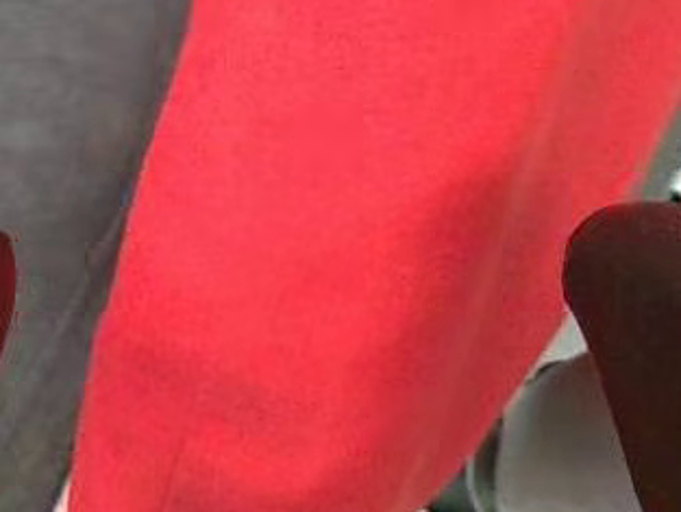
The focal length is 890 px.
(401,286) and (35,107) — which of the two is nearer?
(401,286)

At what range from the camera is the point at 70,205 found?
0.368 metres

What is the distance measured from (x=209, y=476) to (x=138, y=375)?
17 millimetres

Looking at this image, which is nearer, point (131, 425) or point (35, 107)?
point (131, 425)

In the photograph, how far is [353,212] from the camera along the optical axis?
0.107 meters

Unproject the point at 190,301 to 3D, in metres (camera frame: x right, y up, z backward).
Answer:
(-0.019, -0.006, -0.112)

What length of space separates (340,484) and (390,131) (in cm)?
4.9

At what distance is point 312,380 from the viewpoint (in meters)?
0.114

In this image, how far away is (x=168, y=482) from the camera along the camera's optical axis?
0.400 feet

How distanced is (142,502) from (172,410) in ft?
0.054

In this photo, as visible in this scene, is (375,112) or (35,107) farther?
(35,107)

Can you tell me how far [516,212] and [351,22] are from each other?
37mm

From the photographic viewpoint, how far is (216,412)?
0.383ft

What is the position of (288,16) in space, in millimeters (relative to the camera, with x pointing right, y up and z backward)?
(-6, 29, -104)

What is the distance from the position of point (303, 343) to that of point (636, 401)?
38mm

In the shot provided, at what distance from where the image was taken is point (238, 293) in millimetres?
110

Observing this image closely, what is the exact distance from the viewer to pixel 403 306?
0.365ft

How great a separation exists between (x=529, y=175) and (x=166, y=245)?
4.8 cm

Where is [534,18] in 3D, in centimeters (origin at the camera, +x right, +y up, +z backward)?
(2.2, 2.8, -10.5)

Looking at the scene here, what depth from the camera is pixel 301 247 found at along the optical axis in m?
0.108

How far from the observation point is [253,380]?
0.375ft
